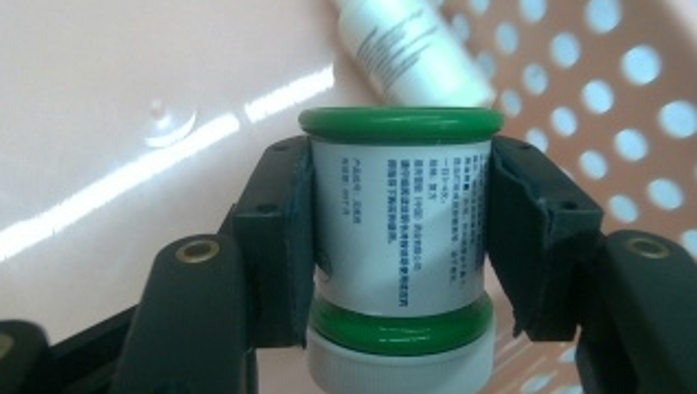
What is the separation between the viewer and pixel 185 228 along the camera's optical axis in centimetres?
15.2

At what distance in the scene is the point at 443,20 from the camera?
0.149 metres

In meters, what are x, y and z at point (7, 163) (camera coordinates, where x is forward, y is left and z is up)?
(0.152, 0.105, 0.010)

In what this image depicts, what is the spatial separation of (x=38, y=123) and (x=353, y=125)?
121 mm

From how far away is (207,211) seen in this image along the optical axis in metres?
0.154

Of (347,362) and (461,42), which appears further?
(461,42)

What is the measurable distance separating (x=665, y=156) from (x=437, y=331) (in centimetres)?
7.2

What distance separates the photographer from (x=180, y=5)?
17.0 cm

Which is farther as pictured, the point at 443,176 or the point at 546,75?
the point at 546,75

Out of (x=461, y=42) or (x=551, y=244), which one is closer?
(x=551, y=244)

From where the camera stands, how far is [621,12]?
0.104 metres

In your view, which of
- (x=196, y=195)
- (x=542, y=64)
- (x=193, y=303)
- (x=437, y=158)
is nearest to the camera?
(x=193, y=303)

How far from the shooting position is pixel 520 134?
15.4 cm

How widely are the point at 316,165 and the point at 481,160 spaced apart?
0.109 feet

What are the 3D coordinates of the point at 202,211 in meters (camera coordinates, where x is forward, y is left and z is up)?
(0.154, 0.046, -0.005)

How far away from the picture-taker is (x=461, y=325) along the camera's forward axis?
0.310 ft

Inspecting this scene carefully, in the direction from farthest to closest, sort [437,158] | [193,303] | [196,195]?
[196,195], [437,158], [193,303]

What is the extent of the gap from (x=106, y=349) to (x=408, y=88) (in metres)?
0.105

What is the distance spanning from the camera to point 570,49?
12.1 centimetres

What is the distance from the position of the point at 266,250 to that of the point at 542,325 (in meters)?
0.048

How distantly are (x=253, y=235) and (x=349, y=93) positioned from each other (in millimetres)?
101

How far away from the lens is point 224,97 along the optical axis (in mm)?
163

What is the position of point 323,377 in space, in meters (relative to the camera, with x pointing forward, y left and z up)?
(0.096, 0.005, -0.037)
